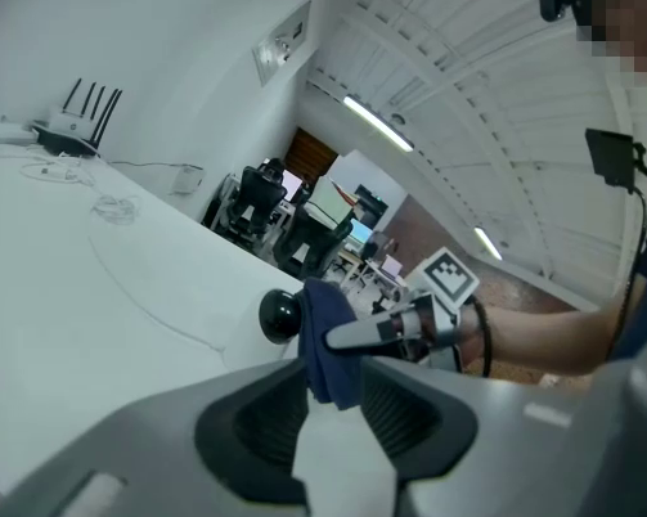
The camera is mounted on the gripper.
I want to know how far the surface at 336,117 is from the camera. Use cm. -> 320.0cm or so.
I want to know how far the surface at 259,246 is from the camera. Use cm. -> 255.0cm from the camera.
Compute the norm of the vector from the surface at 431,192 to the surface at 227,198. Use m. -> Best guess: 3.887m.
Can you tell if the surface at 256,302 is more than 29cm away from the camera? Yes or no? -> No.
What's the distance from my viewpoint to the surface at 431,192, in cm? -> It's 374.5cm away.
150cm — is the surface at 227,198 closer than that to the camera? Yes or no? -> No.
